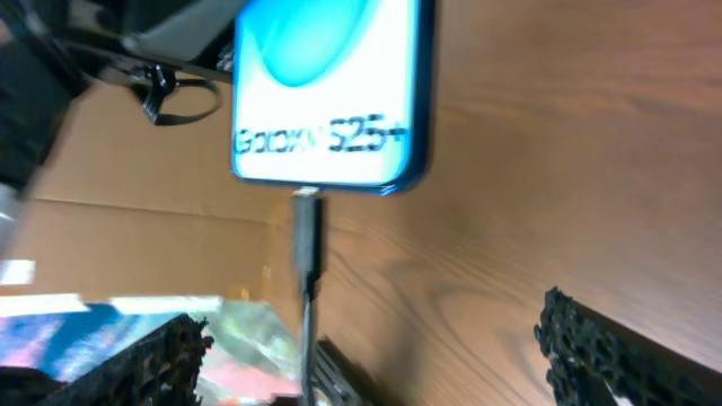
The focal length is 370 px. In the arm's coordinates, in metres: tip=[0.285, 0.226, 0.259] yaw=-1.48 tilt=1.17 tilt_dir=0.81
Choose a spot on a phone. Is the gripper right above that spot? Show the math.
Phone: at (334, 63)
Spot straight below the gripper: (710, 334)
Error right in the picture ≈ 0.023 m, ignoring height (the point only appears left of the landing spot because of the viewpoint)
Error up in the picture ≈ 0.059 m
Picture right, in the arm's axes = (cos(yaw), sin(yaw)) = (cos(-1.48), sin(-1.48)) = (0.091, -0.996)
Picture up, in the arm's axes = (-sin(yaw), cos(yaw)) = (0.996, 0.091)
Move = error right * picture right + error up * picture up = 0.023 * (0.091, -0.996) + 0.059 * (0.996, 0.091) = (0.061, -0.018) m
New position = tip + move = (0.285, 0.226) + (0.061, -0.018) = (0.346, 0.208) m
Distance to move = sqrt(0.061^2 + (-0.018)^2) = 0.064 m
Lined up (within 0.02 m)? 0.064 >= 0.02, so no
